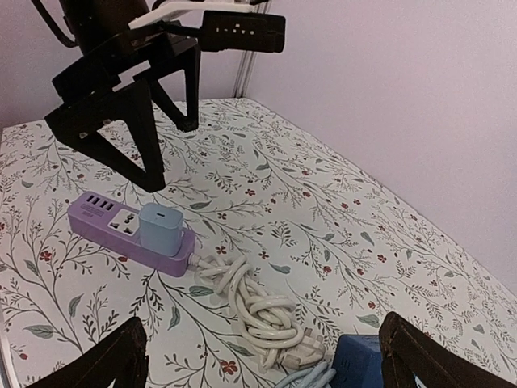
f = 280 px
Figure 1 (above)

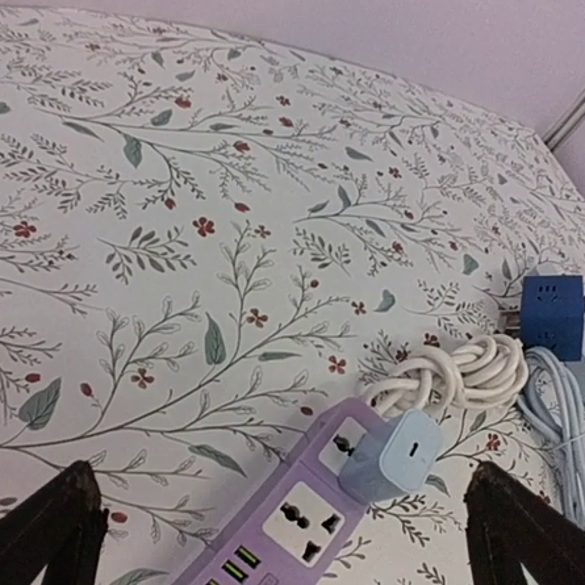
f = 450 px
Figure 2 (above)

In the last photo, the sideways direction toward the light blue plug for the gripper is right.
